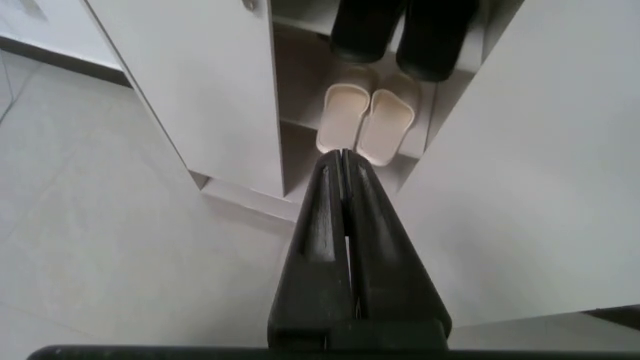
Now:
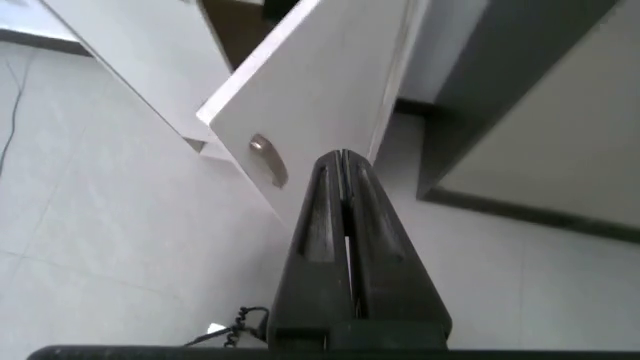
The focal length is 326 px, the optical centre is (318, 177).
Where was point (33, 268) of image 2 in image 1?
out of view
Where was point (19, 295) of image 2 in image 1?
out of view
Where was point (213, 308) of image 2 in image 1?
out of view
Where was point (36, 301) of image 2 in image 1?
out of view
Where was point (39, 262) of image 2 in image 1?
out of view
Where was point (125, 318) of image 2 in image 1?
out of view
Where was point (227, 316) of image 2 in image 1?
out of view
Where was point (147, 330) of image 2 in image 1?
out of view
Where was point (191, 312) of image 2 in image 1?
out of view
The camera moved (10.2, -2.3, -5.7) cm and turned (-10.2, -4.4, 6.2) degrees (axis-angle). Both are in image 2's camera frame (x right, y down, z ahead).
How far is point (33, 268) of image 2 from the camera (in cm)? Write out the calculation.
Same point in image 1: out of view, so can't triangulate
Estimated depth ≈ 102.3 cm
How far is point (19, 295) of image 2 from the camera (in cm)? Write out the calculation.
Same point in image 1: out of view, so can't triangulate
Estimated depth ≈ 100.3 cm
